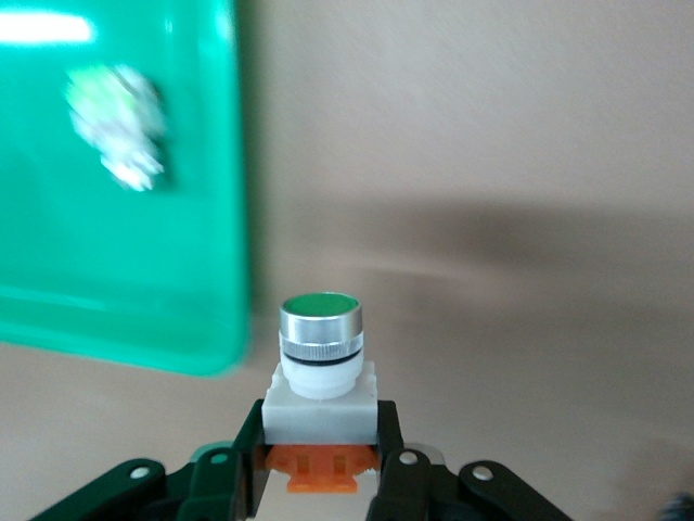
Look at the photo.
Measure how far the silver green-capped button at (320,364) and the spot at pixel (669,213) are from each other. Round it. 8 in.
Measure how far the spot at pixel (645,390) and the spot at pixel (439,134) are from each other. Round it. 7 in.
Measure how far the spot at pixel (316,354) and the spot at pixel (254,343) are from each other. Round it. 7 in.
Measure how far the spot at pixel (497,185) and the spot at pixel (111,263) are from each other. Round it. 10 in.
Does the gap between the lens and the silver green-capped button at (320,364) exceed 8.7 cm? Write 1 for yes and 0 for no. 1
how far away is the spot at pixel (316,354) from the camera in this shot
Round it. 5 in.
